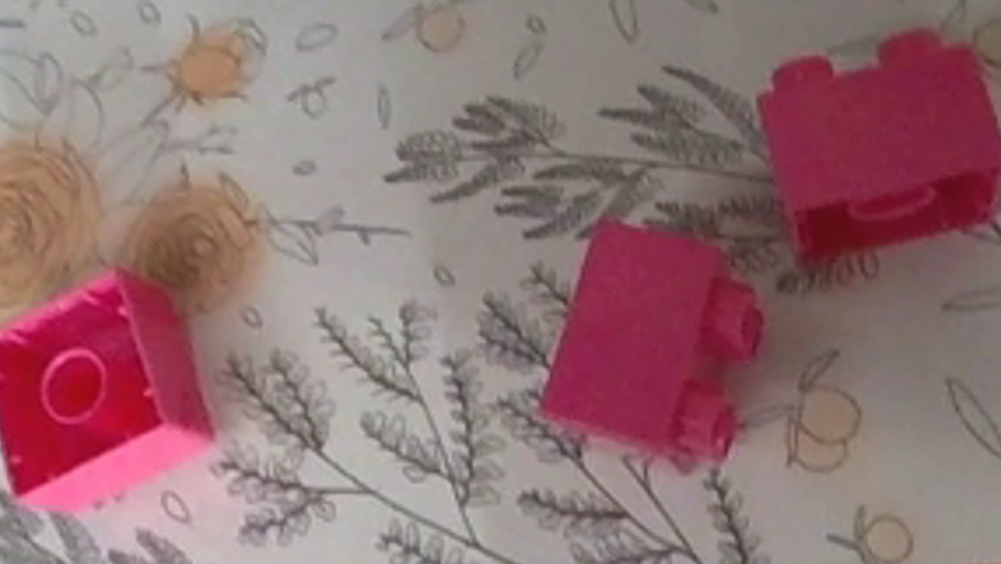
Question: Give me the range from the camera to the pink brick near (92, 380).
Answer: It's roughly 0.240 m from the lens.

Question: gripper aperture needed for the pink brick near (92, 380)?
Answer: Approximately 0.036 m.

